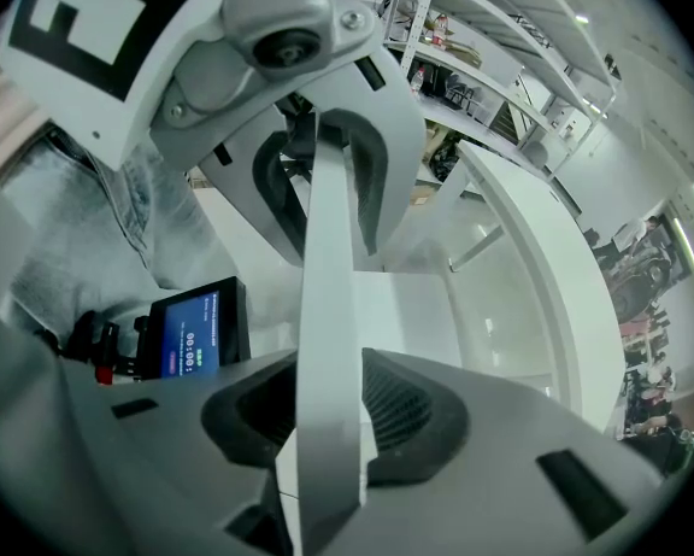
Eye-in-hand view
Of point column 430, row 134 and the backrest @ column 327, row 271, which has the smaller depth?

the backrest @ column 327, row 271

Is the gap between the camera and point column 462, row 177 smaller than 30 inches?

yes

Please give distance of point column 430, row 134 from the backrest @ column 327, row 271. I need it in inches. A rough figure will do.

57 inches

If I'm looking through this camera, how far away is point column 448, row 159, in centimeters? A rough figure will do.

118 centimeters

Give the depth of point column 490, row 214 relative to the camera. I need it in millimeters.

1638 millimeters

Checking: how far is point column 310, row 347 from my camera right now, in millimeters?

71 millimeters

